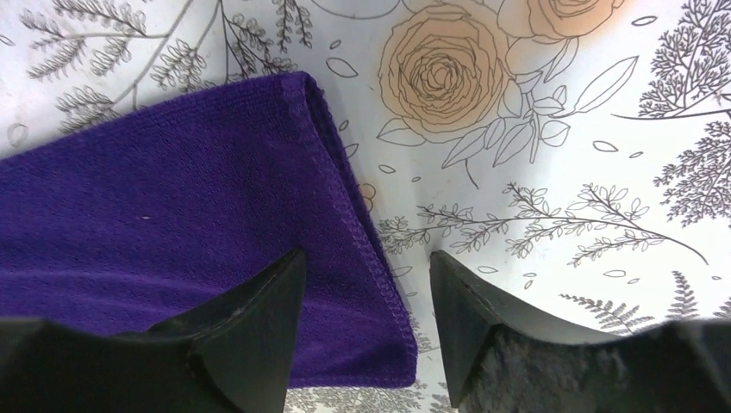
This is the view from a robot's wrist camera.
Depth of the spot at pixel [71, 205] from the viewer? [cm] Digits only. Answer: 14.3
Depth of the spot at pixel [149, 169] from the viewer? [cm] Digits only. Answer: 13.3
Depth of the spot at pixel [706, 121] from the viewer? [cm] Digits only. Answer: 11.6
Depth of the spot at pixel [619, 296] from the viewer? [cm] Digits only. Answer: 15.8
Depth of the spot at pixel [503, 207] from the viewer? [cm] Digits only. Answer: 13.7
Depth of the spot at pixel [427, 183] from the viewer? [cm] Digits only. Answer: 13.4
